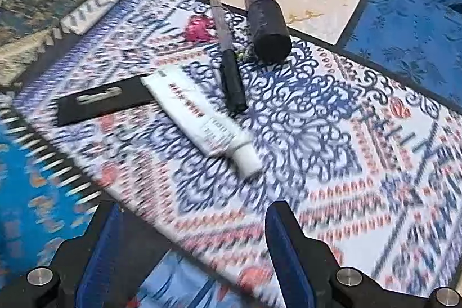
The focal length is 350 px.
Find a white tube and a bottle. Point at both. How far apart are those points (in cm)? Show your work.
White tube: at (214, 132), depth ≈ 19.9 cm
Bottle: at (267, 27), depth ≈ 20.9 cm
Offset in the image plane ≈ 7.4 cm
Depth offset = 20.9 - 19.9 = 1.0 cm
Straight-line distance = √(offset in the image plane² + depth offset²) = √(7.4² + 1.0²) = 7.5 cm
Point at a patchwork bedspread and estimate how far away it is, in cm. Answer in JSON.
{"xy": [392, 116], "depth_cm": 18.8}
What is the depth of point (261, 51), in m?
0.216
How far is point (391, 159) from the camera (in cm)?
17.4
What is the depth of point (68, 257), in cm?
8.6
